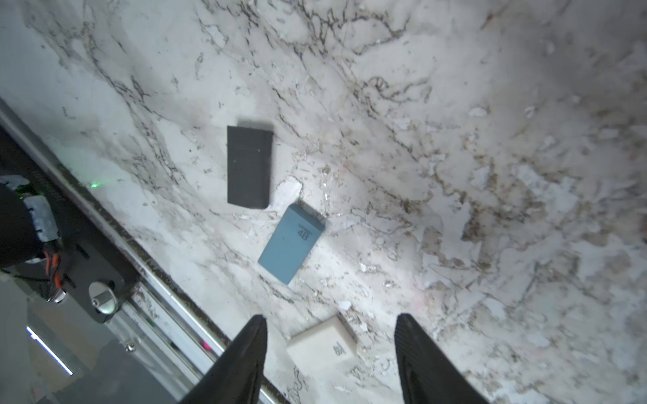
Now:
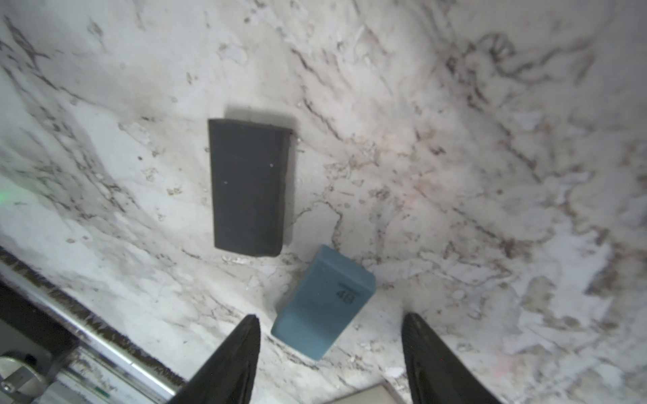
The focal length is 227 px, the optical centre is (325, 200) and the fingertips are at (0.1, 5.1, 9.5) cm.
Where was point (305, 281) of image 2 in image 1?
[279, 225]
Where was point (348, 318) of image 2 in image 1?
[306, 251]
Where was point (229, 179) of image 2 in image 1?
[236, 159]
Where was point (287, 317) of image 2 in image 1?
[267, 249]
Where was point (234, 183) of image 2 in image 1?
[239, 162]
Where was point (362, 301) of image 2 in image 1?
[313, 239]
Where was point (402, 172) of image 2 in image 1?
[335, 156]
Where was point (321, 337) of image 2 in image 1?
[290, 266]
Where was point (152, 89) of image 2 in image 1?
[200, 111]
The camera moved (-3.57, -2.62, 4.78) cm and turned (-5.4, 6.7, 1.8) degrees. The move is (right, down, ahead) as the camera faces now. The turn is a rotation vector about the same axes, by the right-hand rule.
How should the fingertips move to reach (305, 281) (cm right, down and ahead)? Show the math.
Same point in image 1: (279, 225)
Lens distortion: small
Corrected for the turn = (279, 225) rotated by (5.4, -6.7, -1.8) degrees = (251, 206)
Disparity in y = 206 - 281 = -75 px
Pixels from centre = 206 - 200 = 6 px
Depth = (focal length * move down - pixels from centre * move ahead) / disparity = (227 * (-2.62) - 6 * 4.78) / (-75) = (-594.74 - 28.68) / (-75) = -623.42 / (-75) = 8.3 cm
Right of the camera: about -0.7 cm
Down from the camera: about 2.8 cm
From the fingertips = (right, down, depth) - fingertips = (-0.7, 2.8, 8.3) - (0.1, 5.1, 9.5) = (-0.8, -2.3, -1.2) cm
Between the fingers? no
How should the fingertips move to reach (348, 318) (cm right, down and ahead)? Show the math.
Same point in image 1: (306, 251)
Lens distortion: small
Corrected for the turn = (306, 251) rotated by (5.4, -6.7, -1.8) degrees = (281, 231)
Disparity in y = 231 - 318 = -87 px
Pixels from centre = 231 - 200 = 31 px
Depth = (focal length * move down - pixels from centre * move ahead) / disparity = (227 * (-2.62) - 31 * 4.78) / (-87) = (-594.74 - 148.18) / (-87) = -742.92 / (-87) = 8.5 cm
Right of the camera: about 0.9 cm
Down from the camera: about 4.1 cm
From the fingertips = (right, down, depth) - fingertips = (0.9, 4.1, 8.5) - (0.1, 5.1, 9.5) = (0.8, -1.0, -1.0) cm
Between the fingers? maybe
